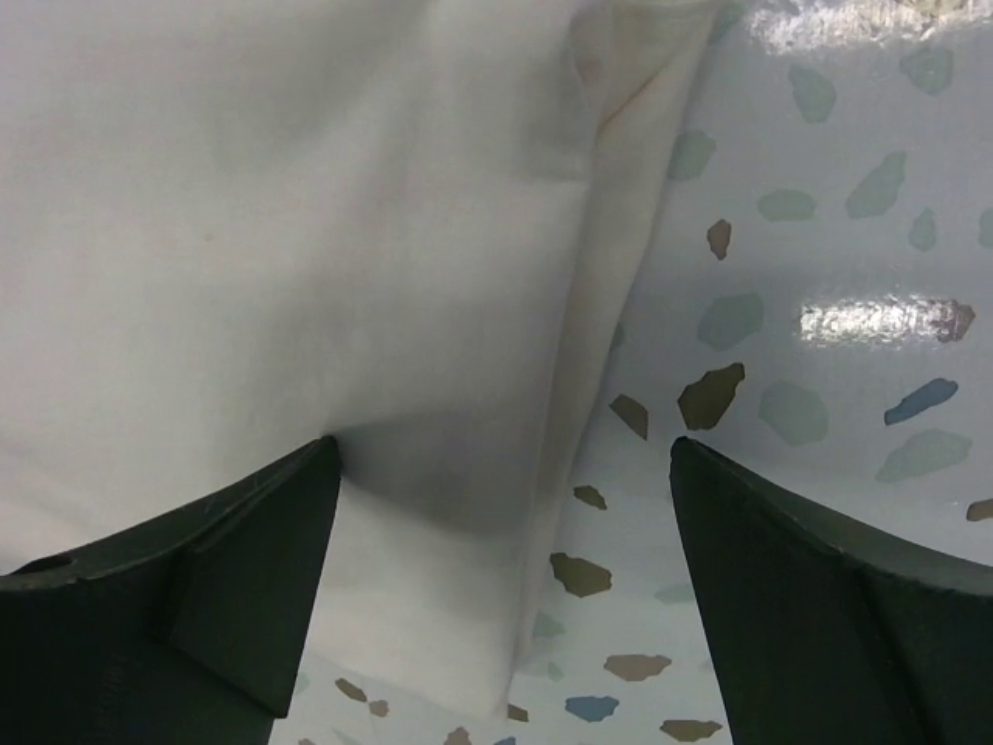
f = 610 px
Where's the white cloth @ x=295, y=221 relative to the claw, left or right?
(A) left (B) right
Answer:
A
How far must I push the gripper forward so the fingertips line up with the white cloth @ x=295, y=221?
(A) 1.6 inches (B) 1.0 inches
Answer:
B
